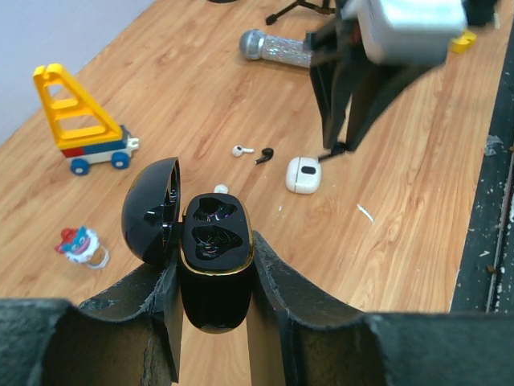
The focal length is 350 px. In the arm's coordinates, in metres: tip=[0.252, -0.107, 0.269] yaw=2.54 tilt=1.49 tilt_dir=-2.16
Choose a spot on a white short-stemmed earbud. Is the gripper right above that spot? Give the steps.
White short-stemmed earbud: at (238, 149)
Where the gripper would land: (217, 236)
Error right in the image ~ -0.015 m, ignoring height (the point only appears right of the landing spot because of the viewpoint)
Error up in the image ~ 0.280 m
Image right, in the arm's axes = (cos(yaw), sin(yaw)) = (cos(2.54), sin(2.54)) = (-0.824, 0.566)
Image up, in the arm's axes = (-sin(yaw), cos(yaw)) = (-0.566, -0.824)
Move = error right * image right + error up * image up = -0.015 * (-0.824, 0.566) + 0.280 * (-0.566, -0.824) = (-0.146, -0.239) m
Target = tip + move = (0.252, -0.107) + (-0.146, -0.239) = (0.106, -0.346) m
Length of the move = sqrt((-0.146)**2 + (-0.239)**2) = 0.280 m
Lined up (within 0.02 m)? 0.280 >= 0.02, so no
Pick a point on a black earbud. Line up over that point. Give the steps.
Black earbud: at (267, 152)
Where the gripper would land: (217, 236)
Error right in the image ~ 0.026 m
Error up in the image ~ 0.266 m
Image right, in the arm's axes = (cos(yaw), sin(yaw)) = (cos(2.54), sin(2.54)) = (-0.824, 0.566)
Image up, in the arm's axes = (-sin(yaw), cos(yaw)) = (-0.566, -0.824)
Move = error right * image right + error up * image up = 0.026 * (-0.824, 0.566) + 0.266 * (-0.566, -0.824) = (-0.172, -0.204) m
Target = tip + move = (0.252, -0.107) + (-0.172, -0.204) = (0.080, -0.311) m
Length of the move = sqrt((-0.172)**2 + (-0.204)**2) = 0.267 m
Already lined up (within 0.02 m)? 0.267 >= 0.02, so no
